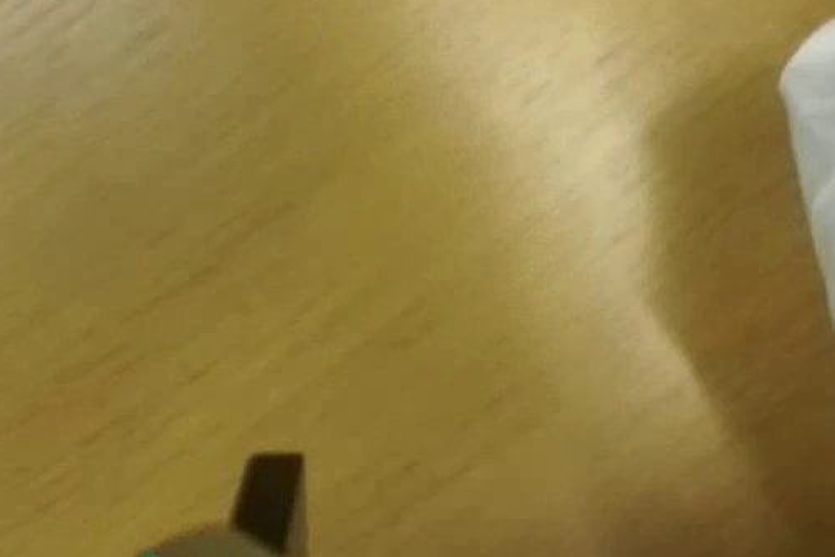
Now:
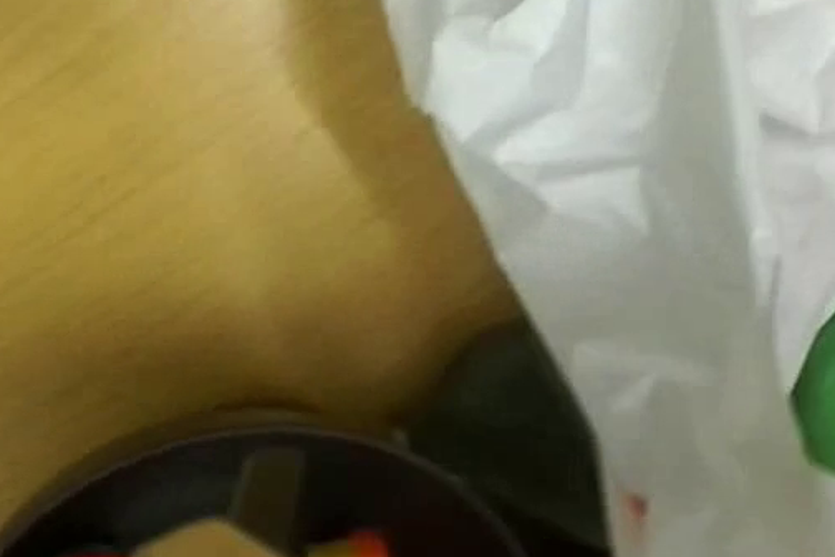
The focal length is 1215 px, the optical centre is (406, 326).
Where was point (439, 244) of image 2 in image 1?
[823, 540]
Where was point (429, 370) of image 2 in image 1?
out of view
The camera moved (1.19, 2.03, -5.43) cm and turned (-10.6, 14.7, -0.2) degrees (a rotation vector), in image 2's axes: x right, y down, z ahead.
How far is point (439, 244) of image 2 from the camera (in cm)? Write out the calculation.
Match in image 1: (823, 540)
Lens distortion: small
Corrected for the turn = (823, 540) rotated by (10.6, -14.7, 0.2) degrees = (492, 308)
Disparity in y = 308 - 244 = 64 px
Pixels from centre = 308 - 326 = -18 px
Depth = (focal length * move down - pixels from centre * move ahead) / disparity = (1215 * 2.03 - (-18) * (-5.43)) / 64 = (2466.45 - 97.74) / 64 = 2368.71 / 64 = 37.0 cm
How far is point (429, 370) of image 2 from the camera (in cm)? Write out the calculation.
Match in image 1: out of view, so can't triangulate
Estimated depth: about 38.0 cm
